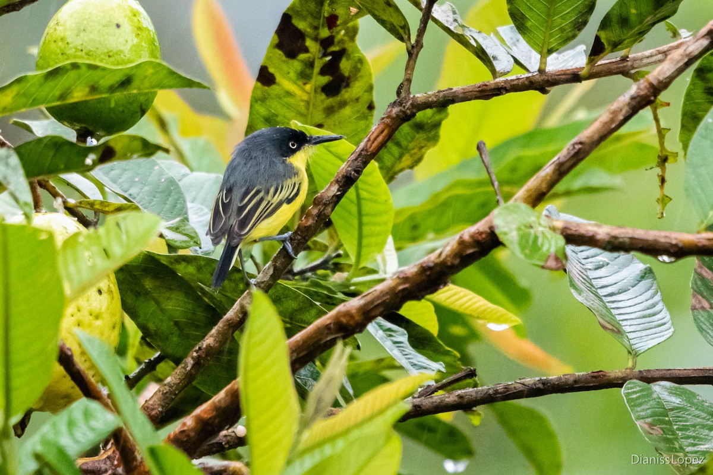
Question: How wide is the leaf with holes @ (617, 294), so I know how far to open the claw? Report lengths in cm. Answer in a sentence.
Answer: The real-world width of the leaf with holes @ (617, 294) is close to 4.1 centimetres.

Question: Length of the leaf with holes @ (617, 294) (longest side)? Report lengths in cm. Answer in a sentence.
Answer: In real life, the leaf with holes @ (617, 294) is about 9.8 centimetres long.

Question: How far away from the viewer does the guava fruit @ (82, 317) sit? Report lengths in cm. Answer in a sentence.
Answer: In camera coordinates, the guava fruit @ (82, 317) has a depth of 53.0 centimetres.

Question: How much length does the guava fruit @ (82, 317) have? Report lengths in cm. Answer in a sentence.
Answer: Measured end to end, the guava fruit @ (82, 317) is approximately 8.9 centimetres.

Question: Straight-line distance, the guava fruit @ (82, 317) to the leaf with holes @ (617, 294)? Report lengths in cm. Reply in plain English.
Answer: Straight-line distance, the guava fruit @ (82, 317) to the leaf with holes @ (617, 294): 29.3 centimetres.

